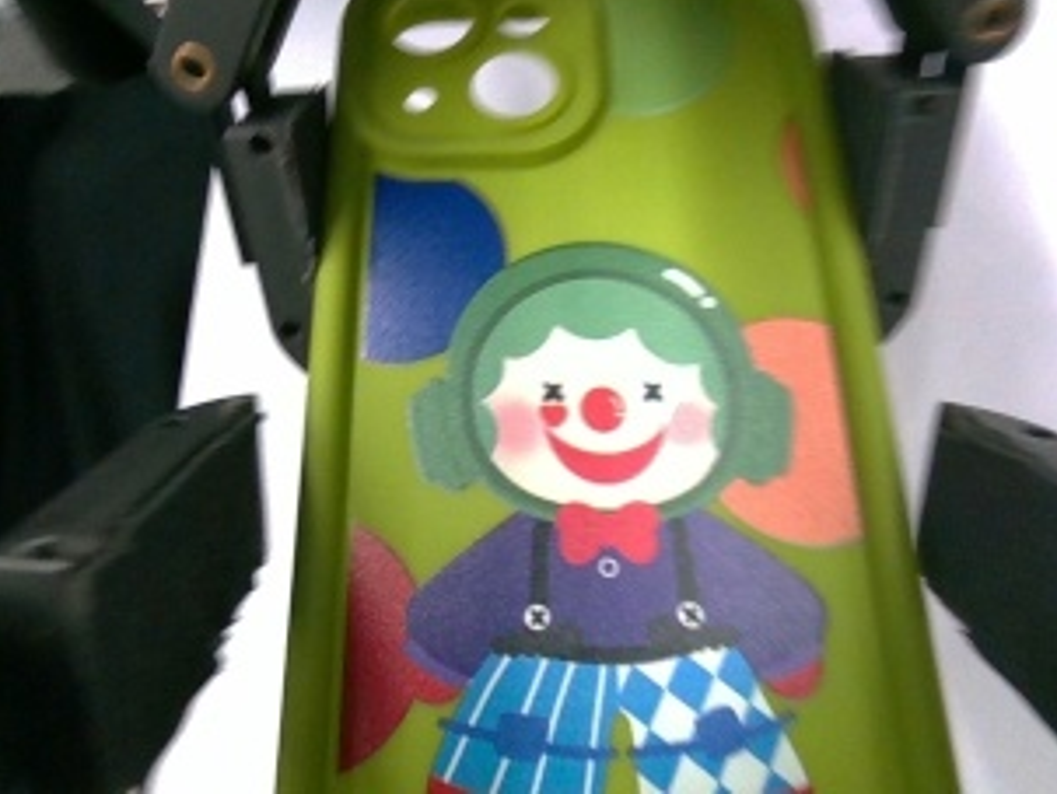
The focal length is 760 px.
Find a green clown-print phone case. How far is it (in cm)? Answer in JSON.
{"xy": [610, 596], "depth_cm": 9.2}
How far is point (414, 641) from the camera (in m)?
0.091
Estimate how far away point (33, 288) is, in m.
0.228
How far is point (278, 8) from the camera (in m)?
0.099
